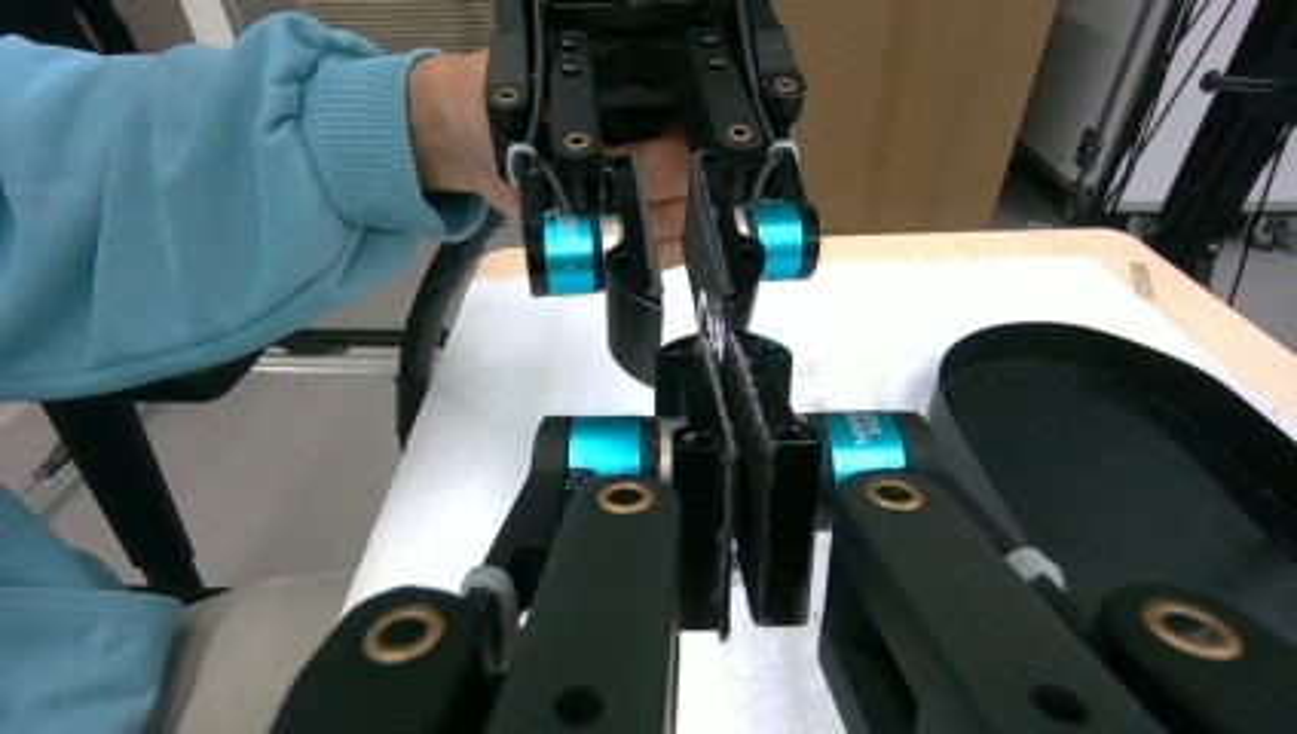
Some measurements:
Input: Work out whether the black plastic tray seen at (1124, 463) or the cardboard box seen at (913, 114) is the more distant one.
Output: the cardboard box
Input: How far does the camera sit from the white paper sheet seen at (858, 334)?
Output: 45.7 cm
